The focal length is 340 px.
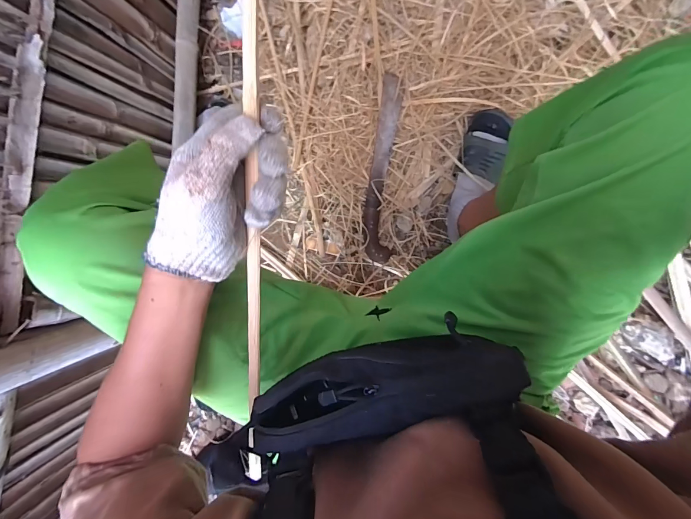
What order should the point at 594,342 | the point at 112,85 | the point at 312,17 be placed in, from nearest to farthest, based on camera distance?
the point at 594,342 → the point at 112,85 → the point at 312,17

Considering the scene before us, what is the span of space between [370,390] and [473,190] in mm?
522

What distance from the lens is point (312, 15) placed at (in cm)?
75.0

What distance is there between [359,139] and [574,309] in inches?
22.15

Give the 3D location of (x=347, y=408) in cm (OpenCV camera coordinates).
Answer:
(0.2, 12.1, 27.9)

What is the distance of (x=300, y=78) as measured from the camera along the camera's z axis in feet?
2.53

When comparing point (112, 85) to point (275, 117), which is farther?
point (112, 85)

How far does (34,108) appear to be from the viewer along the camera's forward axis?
1.571 ft

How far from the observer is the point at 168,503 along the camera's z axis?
0.968 feet

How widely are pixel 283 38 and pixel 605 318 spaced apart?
0.83 metres

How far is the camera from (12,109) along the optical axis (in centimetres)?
46.3

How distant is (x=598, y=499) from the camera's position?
0.18 m

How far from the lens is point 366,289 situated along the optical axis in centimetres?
82.4

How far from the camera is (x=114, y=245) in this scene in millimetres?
349

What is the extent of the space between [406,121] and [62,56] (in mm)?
607

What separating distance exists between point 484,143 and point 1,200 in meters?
0.80

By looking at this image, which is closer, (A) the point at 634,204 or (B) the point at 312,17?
(A) the point at 634,204

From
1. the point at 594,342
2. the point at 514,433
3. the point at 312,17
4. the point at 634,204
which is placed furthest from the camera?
the point at 312,17

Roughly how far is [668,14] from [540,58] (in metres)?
0.27

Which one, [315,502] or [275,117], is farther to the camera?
[275,117]

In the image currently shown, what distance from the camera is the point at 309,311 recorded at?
49.4 centimetres

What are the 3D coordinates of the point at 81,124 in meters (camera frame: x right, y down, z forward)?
(-0.438, -0.224, 0.569)

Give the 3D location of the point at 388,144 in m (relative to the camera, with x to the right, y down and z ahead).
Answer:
(0.094, -0.253, 0.756)
